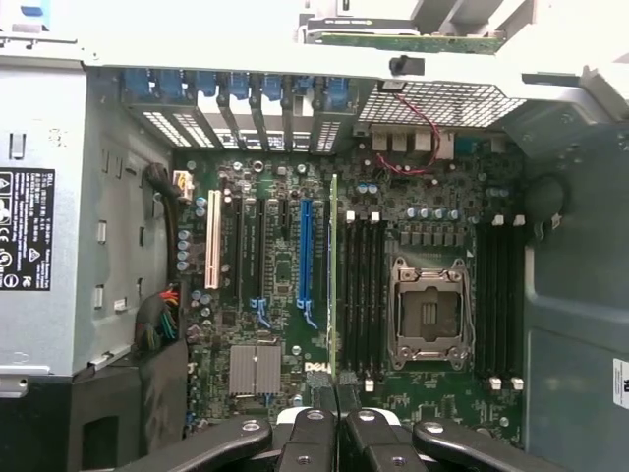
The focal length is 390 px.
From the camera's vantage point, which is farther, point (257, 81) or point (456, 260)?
point (456, 260)

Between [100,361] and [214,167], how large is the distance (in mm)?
191

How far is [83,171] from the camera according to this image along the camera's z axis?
20.6cm

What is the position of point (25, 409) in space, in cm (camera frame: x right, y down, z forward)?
(-14.7, 8.6, 19.5)

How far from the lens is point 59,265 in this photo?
20.1cm

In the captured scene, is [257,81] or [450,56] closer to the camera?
[450,56]

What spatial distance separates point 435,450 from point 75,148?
8.53 inches

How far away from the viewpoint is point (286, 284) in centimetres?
35.1

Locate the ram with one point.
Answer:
[334, 276]

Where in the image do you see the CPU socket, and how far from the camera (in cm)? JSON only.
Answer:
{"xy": [429, 315], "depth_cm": 35.4}

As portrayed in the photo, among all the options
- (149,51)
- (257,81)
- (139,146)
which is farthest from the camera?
(139,146)

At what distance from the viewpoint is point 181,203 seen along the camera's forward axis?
13.70 inches

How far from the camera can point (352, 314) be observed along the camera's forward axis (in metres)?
0.351

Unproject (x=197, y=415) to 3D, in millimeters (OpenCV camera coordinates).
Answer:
(-104, 155, 341)

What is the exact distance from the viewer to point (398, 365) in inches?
13.87

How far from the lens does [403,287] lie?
34.8 cm

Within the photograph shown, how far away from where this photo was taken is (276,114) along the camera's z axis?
0.259 m

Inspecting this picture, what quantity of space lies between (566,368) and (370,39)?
30.5cm

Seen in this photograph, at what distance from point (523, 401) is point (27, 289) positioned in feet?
1.304
